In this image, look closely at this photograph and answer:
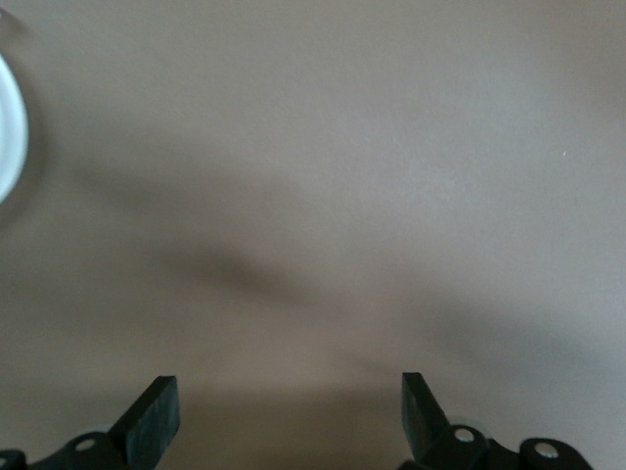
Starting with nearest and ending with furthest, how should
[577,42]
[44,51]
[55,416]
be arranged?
[44,51]
[577,42]
[55,416]

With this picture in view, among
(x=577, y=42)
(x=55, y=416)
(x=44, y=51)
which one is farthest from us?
(x=55, y=416)

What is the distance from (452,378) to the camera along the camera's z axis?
1.080 ft

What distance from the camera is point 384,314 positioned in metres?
0.31

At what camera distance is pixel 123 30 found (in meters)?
0.25

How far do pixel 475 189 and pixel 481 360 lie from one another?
0.491 ft

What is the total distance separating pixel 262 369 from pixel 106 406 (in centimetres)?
13.0

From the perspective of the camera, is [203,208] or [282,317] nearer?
[203,208]

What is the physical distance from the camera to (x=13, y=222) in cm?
26.7

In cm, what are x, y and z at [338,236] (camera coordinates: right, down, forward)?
(1.8, -0.2, 29.3)

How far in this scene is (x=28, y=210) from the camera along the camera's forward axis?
0.873 feet

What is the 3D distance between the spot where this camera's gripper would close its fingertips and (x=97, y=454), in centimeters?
8.1

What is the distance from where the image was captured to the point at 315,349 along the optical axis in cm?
31.1

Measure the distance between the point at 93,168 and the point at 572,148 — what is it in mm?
361

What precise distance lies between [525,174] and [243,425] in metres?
0.31

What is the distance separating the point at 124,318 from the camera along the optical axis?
29.0 centimetres

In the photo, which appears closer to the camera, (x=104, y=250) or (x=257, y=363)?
(x=104, y=250)

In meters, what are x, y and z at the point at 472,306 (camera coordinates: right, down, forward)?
(0.131, 0.057, 0.316)

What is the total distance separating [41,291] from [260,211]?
0.17 m

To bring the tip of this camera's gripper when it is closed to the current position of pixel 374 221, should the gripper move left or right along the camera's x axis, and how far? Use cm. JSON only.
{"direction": "right", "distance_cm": 5.5}

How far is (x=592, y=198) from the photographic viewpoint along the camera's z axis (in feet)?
1.00

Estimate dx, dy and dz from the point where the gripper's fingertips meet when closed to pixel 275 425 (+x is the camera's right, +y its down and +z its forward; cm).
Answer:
(-2.5, 9.7, 15.9)

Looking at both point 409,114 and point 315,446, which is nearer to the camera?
point 409,114

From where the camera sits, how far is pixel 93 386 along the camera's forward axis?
29.9 cm

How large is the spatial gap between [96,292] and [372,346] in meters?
0.22

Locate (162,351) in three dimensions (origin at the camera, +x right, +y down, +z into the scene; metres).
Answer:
(-0.121, 0.088, 0.299)

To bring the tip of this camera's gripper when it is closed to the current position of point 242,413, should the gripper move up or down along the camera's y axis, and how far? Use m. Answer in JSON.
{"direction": "down", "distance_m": 0.084}
